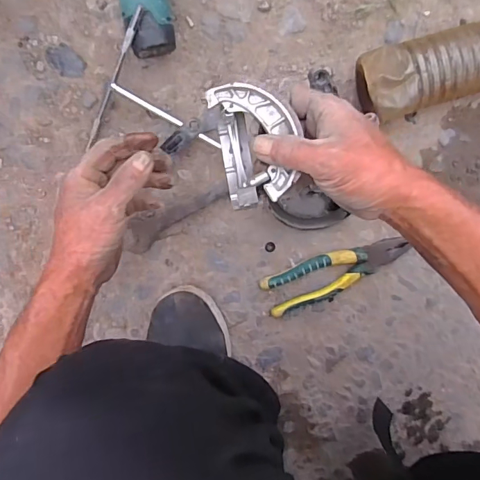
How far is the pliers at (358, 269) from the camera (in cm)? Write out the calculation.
Opposite edges: (263, 289), (405, 240)
Actual size across the line of sight ≈ 18.8 cm
Size in the image = √((405 − 263)² + (289 − 240)²) = 150 px
Focal length ≈ 440 px
Distance from the camera = focal length × actual size / size in the image = 440 × 18.8 / 150 = 55.1 cm
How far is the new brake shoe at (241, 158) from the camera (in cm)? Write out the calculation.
Opposite edges: (244, 82), (274, 202)
Actual size across the line of sight ≈ 10.1 cm
Size in the image = √((274 − 244)² + (202 − 82)²) = 124 px
Distance from the camera = focal length × actual size / size in the image = 440 × 10.1 / 124 = 35.8 cm
